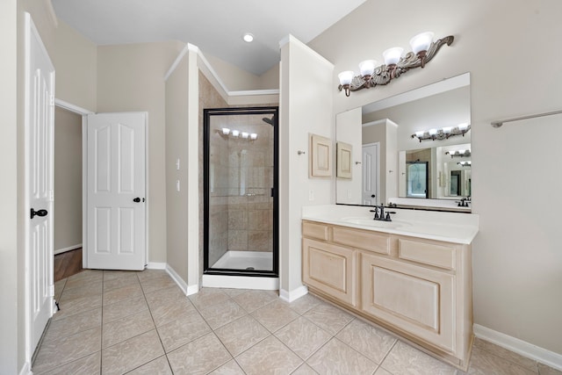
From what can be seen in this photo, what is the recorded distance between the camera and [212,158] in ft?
8.84

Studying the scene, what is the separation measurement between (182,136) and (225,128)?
2.11 feet

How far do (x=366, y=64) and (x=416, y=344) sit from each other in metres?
2.33

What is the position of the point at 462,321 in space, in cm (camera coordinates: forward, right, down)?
(123, 105, 78)

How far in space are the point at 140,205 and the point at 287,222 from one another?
2.04 meters

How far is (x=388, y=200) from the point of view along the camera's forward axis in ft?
6.82

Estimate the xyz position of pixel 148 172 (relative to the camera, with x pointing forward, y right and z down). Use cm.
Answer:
(286, -177, -20)

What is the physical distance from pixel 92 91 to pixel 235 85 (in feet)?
6.50

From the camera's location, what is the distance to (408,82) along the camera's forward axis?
1918 millimetres

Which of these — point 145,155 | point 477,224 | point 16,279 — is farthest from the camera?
point 145,155

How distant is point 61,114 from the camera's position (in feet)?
11.3

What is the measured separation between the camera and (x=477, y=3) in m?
1.56

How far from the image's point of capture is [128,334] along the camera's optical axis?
1.61 m

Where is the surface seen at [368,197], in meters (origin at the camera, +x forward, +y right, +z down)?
(2.22, 0.91, 0.10)

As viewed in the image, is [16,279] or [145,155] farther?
[145,155]

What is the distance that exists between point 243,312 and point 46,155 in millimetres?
2111

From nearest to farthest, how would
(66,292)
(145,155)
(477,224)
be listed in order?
(477,224), (66,292), (145,155)

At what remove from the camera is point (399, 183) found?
202 centimetres

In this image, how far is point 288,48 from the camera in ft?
6.80

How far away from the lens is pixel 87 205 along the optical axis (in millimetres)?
2812

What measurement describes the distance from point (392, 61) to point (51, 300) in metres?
3.57

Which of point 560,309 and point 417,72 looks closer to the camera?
point 560,309

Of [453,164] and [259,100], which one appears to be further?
[259,100]
